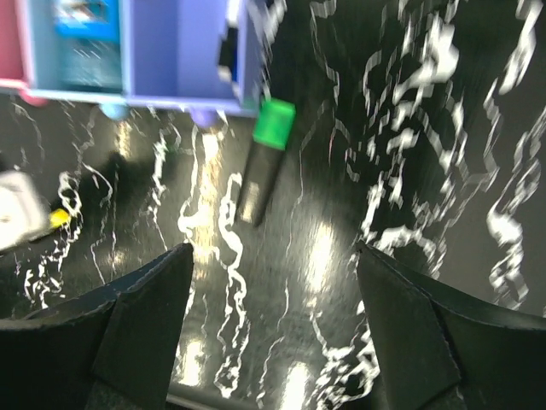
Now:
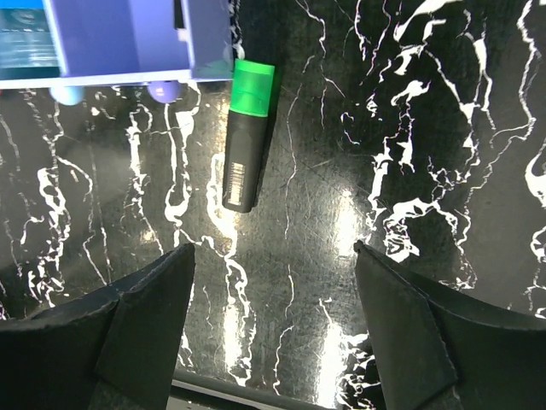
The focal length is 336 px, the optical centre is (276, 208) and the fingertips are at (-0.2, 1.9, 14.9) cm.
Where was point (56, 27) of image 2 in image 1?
[130, 57]
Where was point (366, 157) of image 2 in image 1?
[363, 189]
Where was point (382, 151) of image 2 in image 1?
[377, 184]
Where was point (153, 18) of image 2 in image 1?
[199, 55]
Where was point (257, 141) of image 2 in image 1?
[273, 168]
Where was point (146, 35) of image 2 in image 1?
[188, 69]
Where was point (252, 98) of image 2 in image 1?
[273, 133]
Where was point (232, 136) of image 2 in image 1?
[252, 161]
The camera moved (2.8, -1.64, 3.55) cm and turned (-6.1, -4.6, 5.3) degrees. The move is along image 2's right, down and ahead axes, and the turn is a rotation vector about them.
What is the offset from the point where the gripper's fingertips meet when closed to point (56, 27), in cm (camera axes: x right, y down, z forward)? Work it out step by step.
Same point in image 1: (130, 57)
Lens distortion: small
Corrected for the turn = (130, 57) rotated by (6.1, 4.6, -5.3) degrees = (139, 31)
Disparity in x = 139 - 56 = 83 px
Pixels from centre = 139 - 276 = -137 px
Depth = (focal length · move right - pixels from centre · move ahead) / disparity = (336 · 2.8 - (-137) · 3.55) / 83 = (940.8 - (-486.35)) / 83 = 1427.15 / 83 = 17.2 cm
Right of the camera ≈ -11.4 cm
Down from the camera ≈ -9.4 cm
From the fingertips = (right, down, depth) - fingertips = (-11.4, -9.4, 17.2) - (-0.2, 1.9, 14.9) = (-11.2, -11.3, 2.3) cm
Is that point where the fingertips would close? no
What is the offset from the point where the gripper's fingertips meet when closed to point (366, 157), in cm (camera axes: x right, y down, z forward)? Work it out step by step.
Same point in image 1: (363, 189)
Lens distortion: small
Corrected for the turn = (363, 189) rotated by (6.1, 4.6, -5.3) degrees = (390, 142)
Disparity in x = 390 - 366 = 24 px
Pixels from centre = 390 - 276 = 114 px
Depth = (focal length · move right - pixels from centre · move ahead) / disparity = (336 · 2.8 - 114 · 3.55) / 24 = (940.8 - 404.7) / 24 = 536.1 / 24 = 22.3 cm
Right of the camera = (x - centre x) · depth / focal length = (366 - 276) · 22.3 / 336 = 6.0 cm
Down from the camera = (y - centre y) · depth / focal length = (157 - 208) · 22.3 / 336 = -3.4 cm
From the fingertips = (right, down, depth) - fingertips = (6.0, -3.4, 22.3) - (-0.2, 1.9, 14.9) = (6.2, -5.3, 7.4) cm
Is that point where the fingertips would close? no
